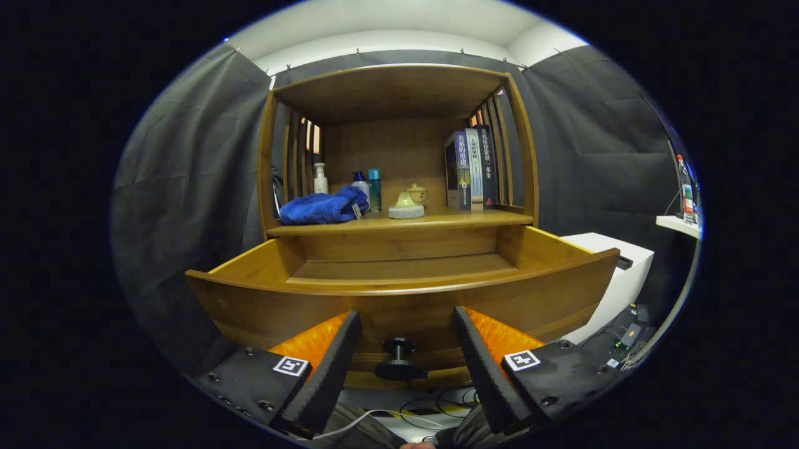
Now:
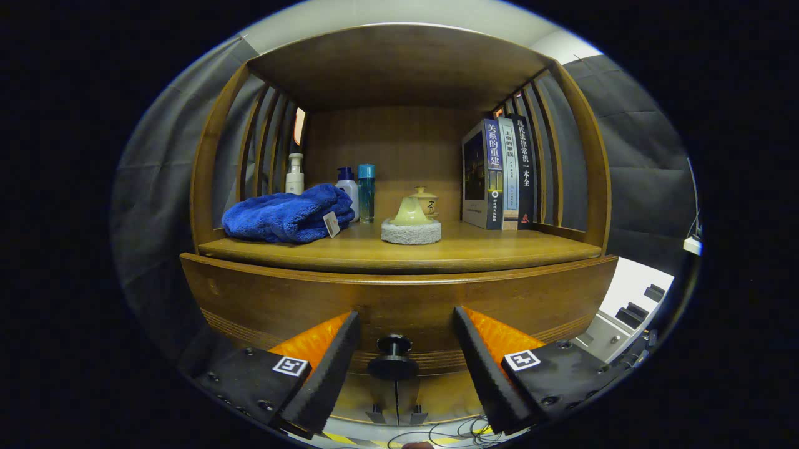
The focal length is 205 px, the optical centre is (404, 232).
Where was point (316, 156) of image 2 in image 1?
[332, 162]
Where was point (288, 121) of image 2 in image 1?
[308, 136]
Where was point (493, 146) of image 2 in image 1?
[462, 151]
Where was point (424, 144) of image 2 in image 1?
[415, 149]
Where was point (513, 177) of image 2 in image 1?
[477, 172]
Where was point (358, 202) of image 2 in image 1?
[370, 197]
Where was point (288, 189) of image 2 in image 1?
[317, 190]
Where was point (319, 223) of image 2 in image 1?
[350, 210]
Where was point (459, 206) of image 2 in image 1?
[445, 194]
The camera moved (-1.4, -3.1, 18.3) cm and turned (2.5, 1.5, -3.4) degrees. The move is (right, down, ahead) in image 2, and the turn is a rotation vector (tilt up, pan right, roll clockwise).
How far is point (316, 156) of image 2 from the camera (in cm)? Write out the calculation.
Match in image 1: (332, 162)
Lens distortion: too large to triangulate
Depth ≈ 51.0 cm
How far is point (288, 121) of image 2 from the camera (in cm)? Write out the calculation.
Match in image 1: (308, 136)
Lens distortion: too large to triangulate
Depth ≈ 37.5 cm
